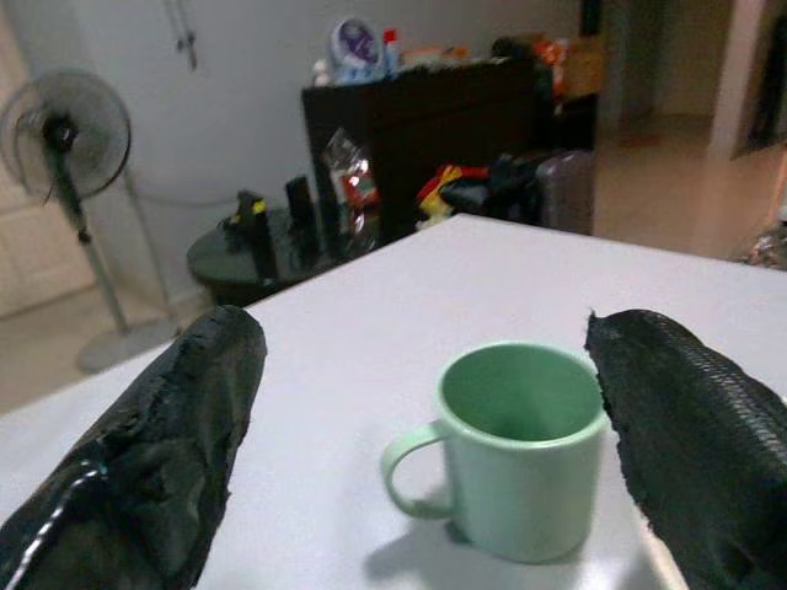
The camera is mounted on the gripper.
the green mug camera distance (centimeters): 21.4
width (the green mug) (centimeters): 9.1
